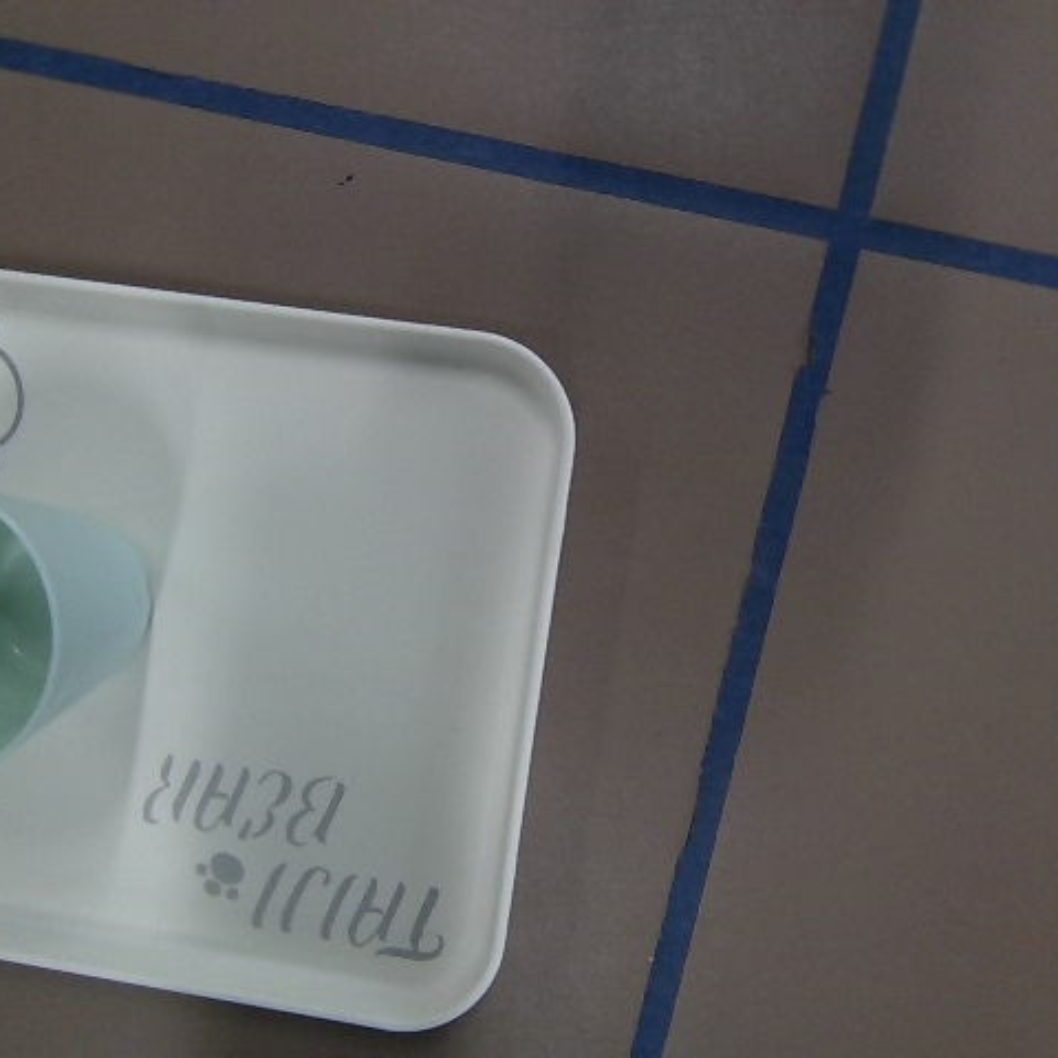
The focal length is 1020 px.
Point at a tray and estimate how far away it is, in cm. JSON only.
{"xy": [378, 662], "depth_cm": 33.0}
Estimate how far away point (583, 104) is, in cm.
32.3
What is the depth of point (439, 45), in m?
0.326
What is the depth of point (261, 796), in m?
0.333
